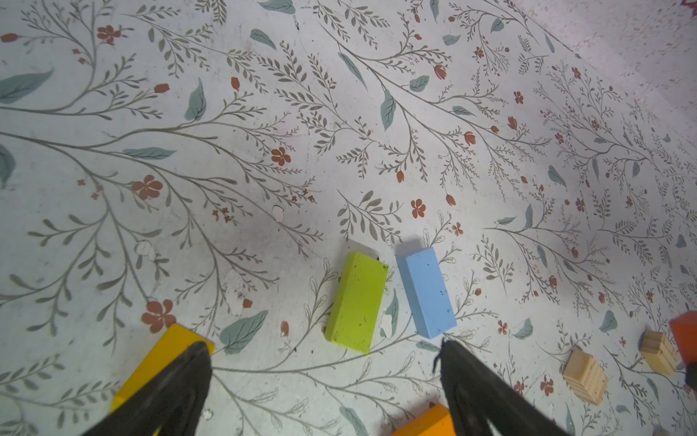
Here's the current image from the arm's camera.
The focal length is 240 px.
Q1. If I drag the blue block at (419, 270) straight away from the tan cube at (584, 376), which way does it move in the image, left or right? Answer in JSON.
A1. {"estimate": "left"}

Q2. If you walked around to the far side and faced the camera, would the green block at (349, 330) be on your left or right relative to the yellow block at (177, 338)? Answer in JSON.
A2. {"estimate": "left"}

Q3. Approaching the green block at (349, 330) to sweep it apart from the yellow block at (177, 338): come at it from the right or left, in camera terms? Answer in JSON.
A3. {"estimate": "left"}

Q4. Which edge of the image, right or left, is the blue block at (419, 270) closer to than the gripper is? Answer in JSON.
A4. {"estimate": "right"}

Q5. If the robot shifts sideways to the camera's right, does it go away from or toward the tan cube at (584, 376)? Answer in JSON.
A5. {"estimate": "toward"}

